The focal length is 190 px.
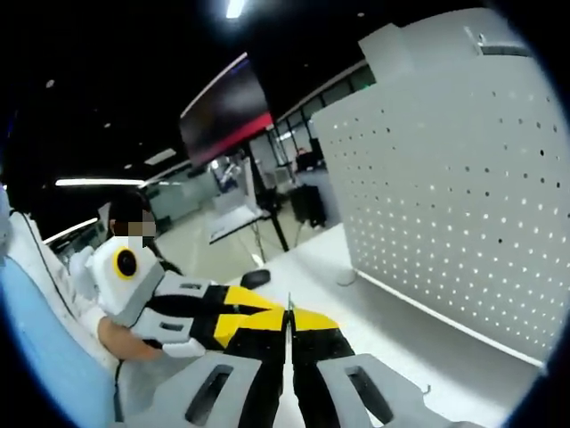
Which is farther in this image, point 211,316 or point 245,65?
point 245,65

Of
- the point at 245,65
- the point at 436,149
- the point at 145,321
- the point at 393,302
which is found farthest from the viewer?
the point at 245,65

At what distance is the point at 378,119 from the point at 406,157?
0.064 metres

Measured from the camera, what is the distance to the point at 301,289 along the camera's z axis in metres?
0.445

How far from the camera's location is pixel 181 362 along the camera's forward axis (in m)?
0.264

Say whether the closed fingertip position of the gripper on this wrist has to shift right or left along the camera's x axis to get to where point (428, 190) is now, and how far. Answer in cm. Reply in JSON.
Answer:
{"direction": "right", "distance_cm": 16.4}

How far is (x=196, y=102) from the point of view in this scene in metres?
0.692

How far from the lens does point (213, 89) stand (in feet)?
2.024

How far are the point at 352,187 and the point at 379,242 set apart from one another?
4.38 inches

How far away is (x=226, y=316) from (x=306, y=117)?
210.27 inches

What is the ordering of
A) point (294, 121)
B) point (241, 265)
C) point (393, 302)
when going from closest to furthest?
point (393, 302) < point (241, 265) < point (294, 121)

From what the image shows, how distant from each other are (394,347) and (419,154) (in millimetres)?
287

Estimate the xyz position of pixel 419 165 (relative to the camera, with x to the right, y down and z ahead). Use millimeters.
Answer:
(161, -67, 184)

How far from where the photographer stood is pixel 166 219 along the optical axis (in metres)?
4.661

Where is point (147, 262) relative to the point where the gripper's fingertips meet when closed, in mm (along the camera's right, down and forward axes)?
(-139, -17, 5)

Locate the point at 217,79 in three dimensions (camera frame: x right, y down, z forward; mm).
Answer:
(-293, -583, 585)

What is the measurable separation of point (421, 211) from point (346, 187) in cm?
15.5

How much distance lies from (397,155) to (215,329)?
0.888 ft

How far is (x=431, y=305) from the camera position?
0.758 feet

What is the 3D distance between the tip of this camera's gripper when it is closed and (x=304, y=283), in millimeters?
356

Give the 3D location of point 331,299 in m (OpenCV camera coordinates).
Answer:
(0.096, 0.174, 0.381)

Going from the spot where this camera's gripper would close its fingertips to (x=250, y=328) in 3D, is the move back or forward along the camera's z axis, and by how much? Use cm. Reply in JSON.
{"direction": "back", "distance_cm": 5.2}

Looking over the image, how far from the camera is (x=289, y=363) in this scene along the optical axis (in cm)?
25.9

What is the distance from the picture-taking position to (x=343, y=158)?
308 millimetres

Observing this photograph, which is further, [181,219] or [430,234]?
[181,219]

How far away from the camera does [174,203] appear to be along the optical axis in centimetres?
498.2

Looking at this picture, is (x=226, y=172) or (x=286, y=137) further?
(x=286, y=137)
